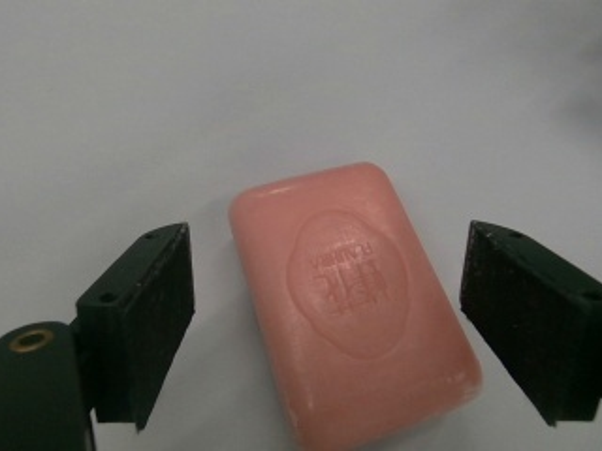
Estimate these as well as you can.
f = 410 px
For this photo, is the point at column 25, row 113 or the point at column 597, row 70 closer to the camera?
The nearer one is the point at column 25, row 113.
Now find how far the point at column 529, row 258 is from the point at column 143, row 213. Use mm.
About 122 mm.
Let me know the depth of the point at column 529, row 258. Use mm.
81 mm from the camera.
